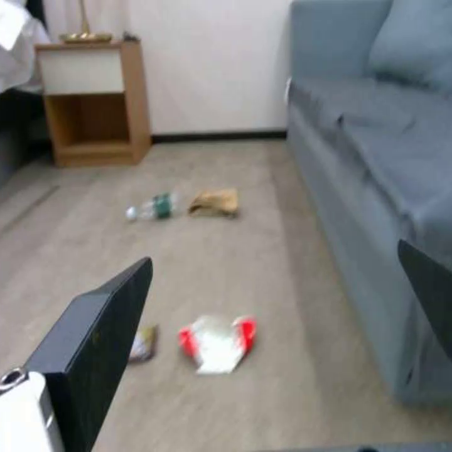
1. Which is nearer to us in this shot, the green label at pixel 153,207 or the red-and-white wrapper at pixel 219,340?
red-and-white wrapper
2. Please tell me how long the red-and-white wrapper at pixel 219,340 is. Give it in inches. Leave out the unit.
5.7
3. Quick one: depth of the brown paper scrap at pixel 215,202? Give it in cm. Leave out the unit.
111.2
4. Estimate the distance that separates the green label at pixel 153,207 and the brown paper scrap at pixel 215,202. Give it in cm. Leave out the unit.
22.1
